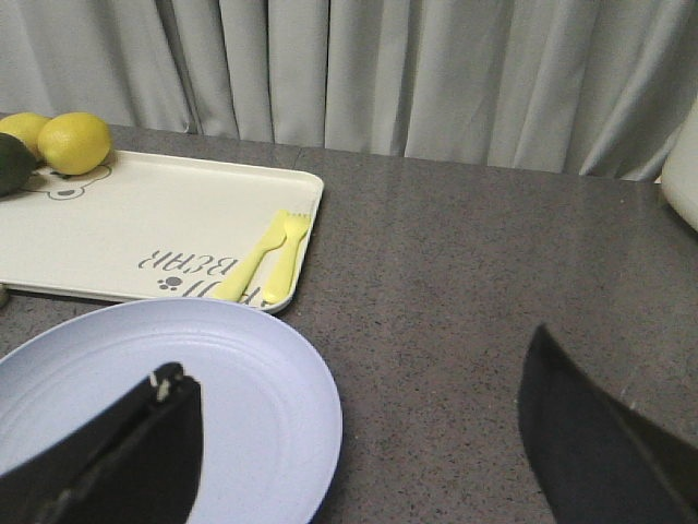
Point (311, 335) is less than 30 inches from camera, true? Answer in JSON.
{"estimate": true}
Point (527, 289) is less than 30 inches from camera, true? Answer in JSON.
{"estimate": true}
Point (594, 425) is less than 1 inch from camera, true? Answer in JSON.
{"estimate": false}
Point (568, 292) is less than 48 inches from camera, true? Answer in JSON.
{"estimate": true}
Point (504, 34) is less than 30 inches from camera, true? Answer in JSON.
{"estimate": true}
Point (100, 364) is less than 20 inches from camera, true? Answer in JSON.
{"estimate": true}
Is point (683, 302) at less than 30 inches from the camera? Answer in JSON.
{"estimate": true}
